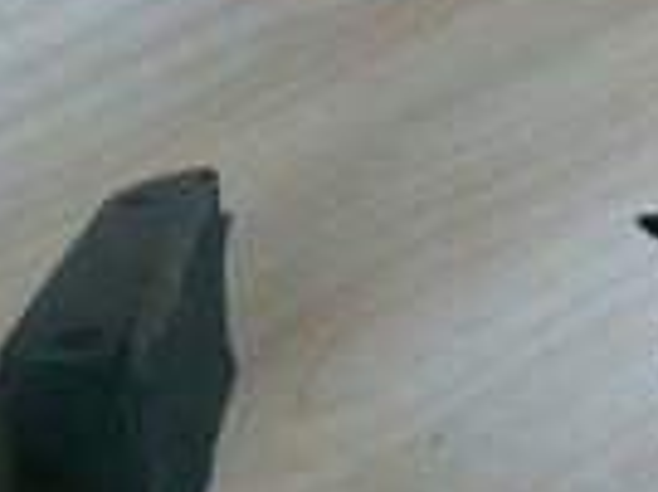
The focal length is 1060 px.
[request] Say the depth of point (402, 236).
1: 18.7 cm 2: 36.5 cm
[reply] 1
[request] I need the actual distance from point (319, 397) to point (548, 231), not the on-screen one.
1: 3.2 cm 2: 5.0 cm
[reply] 2
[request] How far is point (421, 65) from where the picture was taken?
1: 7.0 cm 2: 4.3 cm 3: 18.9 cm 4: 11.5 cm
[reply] 3
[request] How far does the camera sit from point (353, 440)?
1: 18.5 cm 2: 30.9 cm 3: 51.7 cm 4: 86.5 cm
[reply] 1
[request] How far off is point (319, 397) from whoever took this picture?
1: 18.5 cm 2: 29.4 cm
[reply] 1
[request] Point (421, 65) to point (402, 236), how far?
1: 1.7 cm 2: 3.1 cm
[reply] 2
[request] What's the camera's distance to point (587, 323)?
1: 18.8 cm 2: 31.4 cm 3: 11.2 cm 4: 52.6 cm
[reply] 1
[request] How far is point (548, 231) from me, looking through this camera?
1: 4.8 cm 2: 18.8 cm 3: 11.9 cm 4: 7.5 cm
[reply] 2
